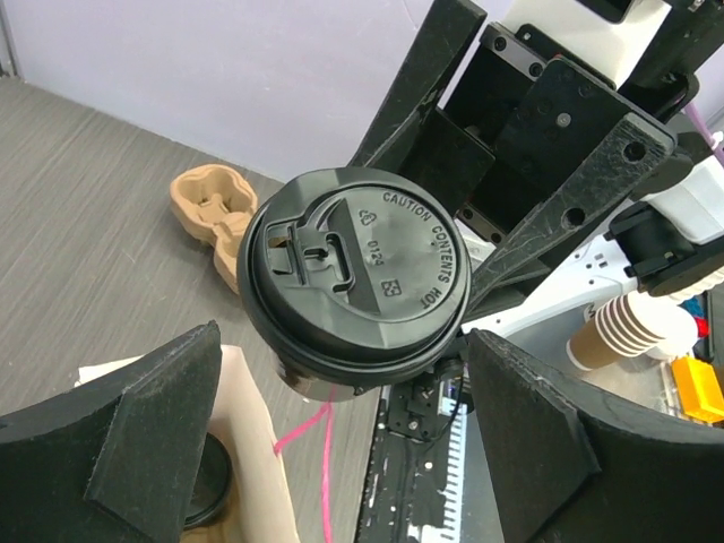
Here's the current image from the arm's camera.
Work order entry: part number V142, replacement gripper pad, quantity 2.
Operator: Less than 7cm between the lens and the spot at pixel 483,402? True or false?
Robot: false
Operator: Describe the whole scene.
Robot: A black-lidded cup is held by the dark fingers of a robot gripper above a grey surface, with two more dark gripper fingers in the foreground. A tan molded carrier sits behind it, and an open paper bag with another black lid inside is at the lower left. At the right are a stack of paper cups and a yellow object.
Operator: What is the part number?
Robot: The part number is V142.
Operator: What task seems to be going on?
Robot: The robot seems to be packing lidded drinks into a paper bag.
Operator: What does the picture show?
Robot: A robot gripper holds a cup with a black lid near an open paper bag.
